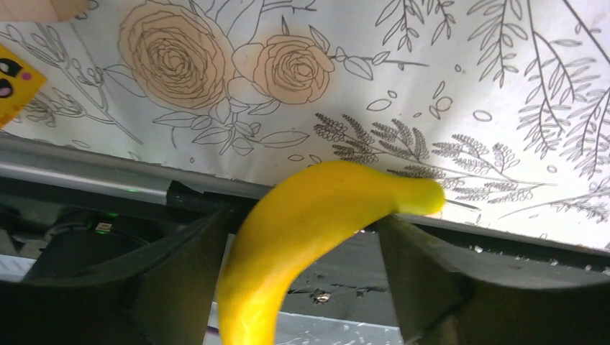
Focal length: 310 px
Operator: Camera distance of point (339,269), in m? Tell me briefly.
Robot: Along the camera's viewing axis, point (339,269) is 0.198 m out.
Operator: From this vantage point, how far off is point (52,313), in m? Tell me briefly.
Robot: The z-distance from the camera to point (52,313) is 0.050 m.
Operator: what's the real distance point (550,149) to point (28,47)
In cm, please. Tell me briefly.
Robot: The distance of point (550,149) from point (28,47) is about 20.2 cm.
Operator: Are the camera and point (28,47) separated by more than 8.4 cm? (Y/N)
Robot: Y
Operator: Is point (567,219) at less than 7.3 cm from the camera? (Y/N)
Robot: N
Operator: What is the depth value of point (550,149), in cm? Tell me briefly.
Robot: The distance from the camera to point (550,149) is 12.5 cm.
